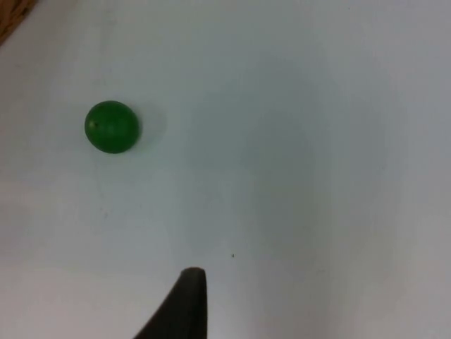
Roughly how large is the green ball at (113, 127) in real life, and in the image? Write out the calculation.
True size ≈ 4.4 cm
Edge pixels: (84, 127), (139, 127)
Apparent size = 139 - 84 = 55 px
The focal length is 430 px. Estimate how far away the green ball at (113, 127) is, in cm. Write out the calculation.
Distance = focal length × true size / apparent size = 430 × 4.4 / 55 = 34.4 cm
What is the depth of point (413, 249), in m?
0.35
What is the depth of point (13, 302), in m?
0.35
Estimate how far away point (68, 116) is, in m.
0.40
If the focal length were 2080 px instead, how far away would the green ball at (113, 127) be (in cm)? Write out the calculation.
Distance = focal length × true size / apparent size = 2080 × 4.4 / 55 = 166.4 cm
